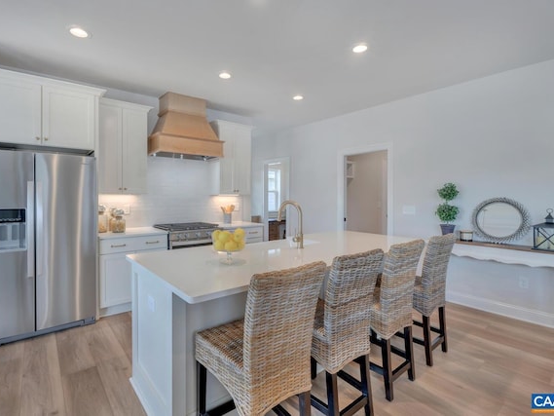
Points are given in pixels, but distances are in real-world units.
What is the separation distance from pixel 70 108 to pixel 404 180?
4200 millimetres

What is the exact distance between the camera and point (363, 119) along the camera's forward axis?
4666 millimetres

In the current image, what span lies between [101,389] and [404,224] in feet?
12.9

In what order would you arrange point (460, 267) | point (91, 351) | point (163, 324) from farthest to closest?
point (460, 267) > point (91, 351) > point (163, 324)

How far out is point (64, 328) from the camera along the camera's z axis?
2.87 metres

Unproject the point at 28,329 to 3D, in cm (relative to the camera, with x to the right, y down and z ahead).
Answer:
(-230, 112, 262)

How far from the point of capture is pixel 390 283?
72.7 inches

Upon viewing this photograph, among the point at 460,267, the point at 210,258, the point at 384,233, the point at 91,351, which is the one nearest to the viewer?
the point at 210,258

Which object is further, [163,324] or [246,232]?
[246,232]

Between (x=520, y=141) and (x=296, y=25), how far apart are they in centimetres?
275

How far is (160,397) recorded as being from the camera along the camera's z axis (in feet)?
5.38

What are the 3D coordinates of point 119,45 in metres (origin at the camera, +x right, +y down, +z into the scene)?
(-1.42, -1.47, 2.58)

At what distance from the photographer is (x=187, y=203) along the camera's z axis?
14.2 feet

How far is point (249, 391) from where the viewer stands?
3.98 feet

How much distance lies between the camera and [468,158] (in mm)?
3631

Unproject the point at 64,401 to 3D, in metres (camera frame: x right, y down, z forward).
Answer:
(-1.38, 1.26, 1.85)

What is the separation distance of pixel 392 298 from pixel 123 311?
9.75ft

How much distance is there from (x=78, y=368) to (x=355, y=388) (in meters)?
2.06

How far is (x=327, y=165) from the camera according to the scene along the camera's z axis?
5.20 meters

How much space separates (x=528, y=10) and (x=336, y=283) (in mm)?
2524

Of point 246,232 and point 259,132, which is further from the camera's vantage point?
point 259,132

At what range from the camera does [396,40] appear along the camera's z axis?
259 centimetres

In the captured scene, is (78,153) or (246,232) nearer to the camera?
(78,153)
